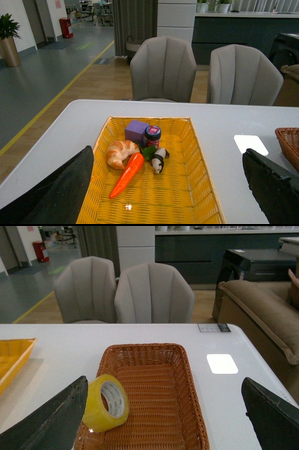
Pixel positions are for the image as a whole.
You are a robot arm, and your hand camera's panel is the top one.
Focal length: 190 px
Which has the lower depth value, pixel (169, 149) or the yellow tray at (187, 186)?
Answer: yellow tray at (187, 186)
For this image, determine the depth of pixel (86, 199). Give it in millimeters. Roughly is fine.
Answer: 386
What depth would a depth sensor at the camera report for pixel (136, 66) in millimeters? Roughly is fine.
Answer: 1240
